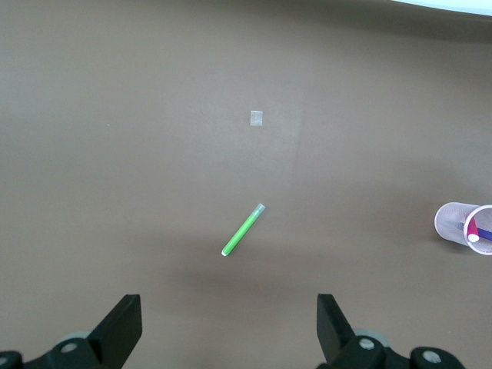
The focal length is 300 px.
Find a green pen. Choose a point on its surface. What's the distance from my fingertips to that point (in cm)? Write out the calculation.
Where the fingertips would meet: pixel (229, 300), depth ≈ 16.4 cm
Green pen: pixel (260, 207), depth ≈ 61.2 cm
Forward = object depth - fingertip depth = 61.2 - 16.4 = 44.8 cm
Right of the fingertips ≈ 3.5 cm
Down from the fingertips ≈ -2.1 cm
Total distance = sqrt(forward^2 + right^2 + down^2) = sqrt(44.8^2 + 3.5^2 + (-2.1)^2) = 45.0 cm
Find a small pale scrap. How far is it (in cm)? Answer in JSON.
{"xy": [257, 115], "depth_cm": 60.3}
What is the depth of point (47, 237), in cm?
61.6
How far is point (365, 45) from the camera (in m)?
0.596
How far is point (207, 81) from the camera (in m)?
0.598
